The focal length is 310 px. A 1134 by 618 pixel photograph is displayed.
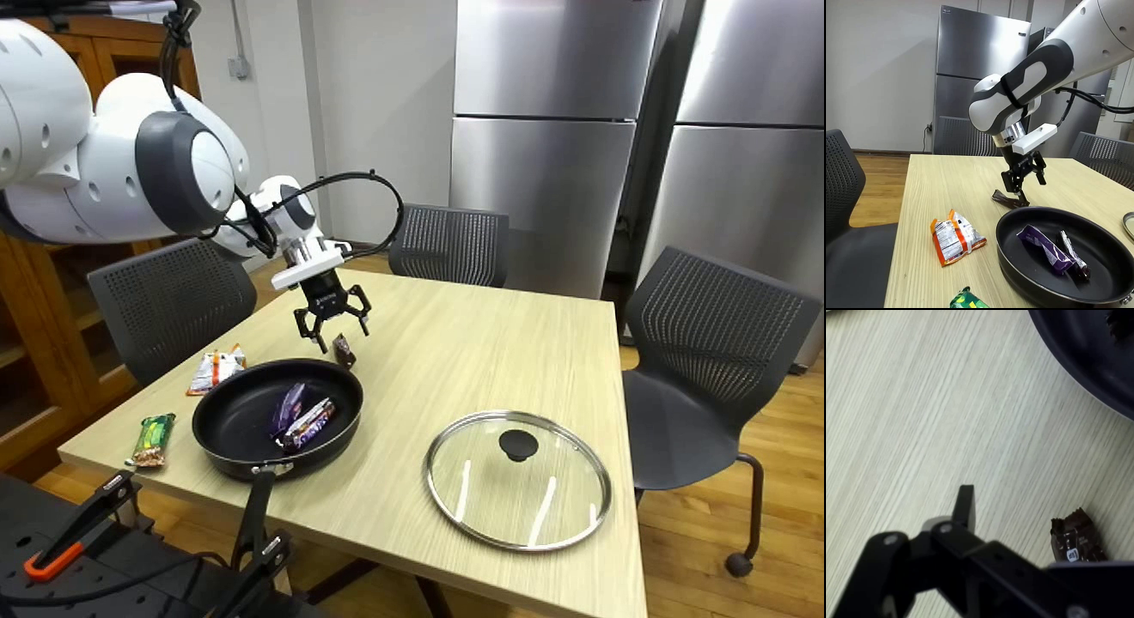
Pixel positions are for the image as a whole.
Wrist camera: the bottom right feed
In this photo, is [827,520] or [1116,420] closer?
[1116,420]

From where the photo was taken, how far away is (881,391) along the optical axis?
304 mm

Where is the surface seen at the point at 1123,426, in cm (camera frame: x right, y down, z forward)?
(10.1, -2.6, 21.5)

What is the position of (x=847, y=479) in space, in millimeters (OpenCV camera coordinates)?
(-127, 15, 310)

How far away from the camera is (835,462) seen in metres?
0.318

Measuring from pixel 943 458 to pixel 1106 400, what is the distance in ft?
0.482

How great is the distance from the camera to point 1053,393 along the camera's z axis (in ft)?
0.779

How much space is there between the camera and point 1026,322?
251 mm

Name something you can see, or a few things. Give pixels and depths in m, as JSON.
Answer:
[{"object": "brown packet", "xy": [1078, 537], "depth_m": 0.205}]

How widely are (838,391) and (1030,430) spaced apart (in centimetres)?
20.5

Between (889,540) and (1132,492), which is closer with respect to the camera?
(889,540)

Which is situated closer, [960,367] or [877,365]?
[960,367]

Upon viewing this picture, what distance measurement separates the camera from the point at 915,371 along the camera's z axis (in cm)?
29.0

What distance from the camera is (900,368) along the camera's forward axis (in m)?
0.298

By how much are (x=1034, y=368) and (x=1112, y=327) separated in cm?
6.2

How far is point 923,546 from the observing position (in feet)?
0.377

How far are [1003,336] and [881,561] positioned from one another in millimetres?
215

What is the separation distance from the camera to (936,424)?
27.7cm
